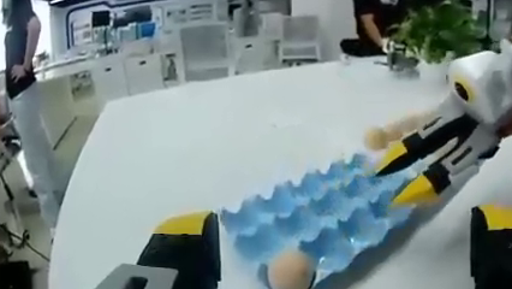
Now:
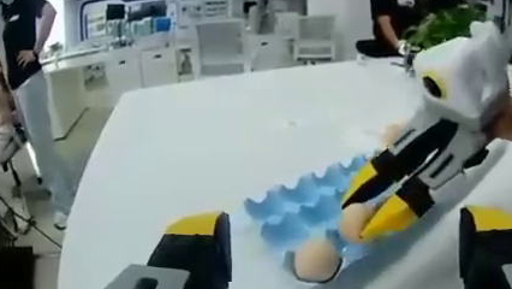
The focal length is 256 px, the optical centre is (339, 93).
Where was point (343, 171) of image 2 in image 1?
[320, 178]
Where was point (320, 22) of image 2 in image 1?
[304, 22]
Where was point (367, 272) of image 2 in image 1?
[345, 284]
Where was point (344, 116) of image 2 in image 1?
[325, 118]
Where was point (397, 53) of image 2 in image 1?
[381, 52]
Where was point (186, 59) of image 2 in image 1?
[172, 64]
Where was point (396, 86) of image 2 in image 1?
[379, 85]
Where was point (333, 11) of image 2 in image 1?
[317, 11]
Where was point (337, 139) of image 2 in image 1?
[316, 143]
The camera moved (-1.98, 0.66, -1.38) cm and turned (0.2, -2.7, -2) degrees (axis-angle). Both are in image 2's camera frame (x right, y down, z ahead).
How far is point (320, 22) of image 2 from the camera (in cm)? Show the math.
Same point in image 1: (304, 22)
Lens distortion: small
Without the rotation = (304, 22) rotated by (-0.2, 2.7, 2) degrees = (319, 22)
Disparity in x = 319 - 320 = -1 px, too small to triangulate
Depth by eye ≈ 314.2 cm
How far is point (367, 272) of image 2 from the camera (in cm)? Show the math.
Same point in image 1: (345, 284)
Lens distortion: too large to triangulate
Depth by eye ≈ 21.7 cm
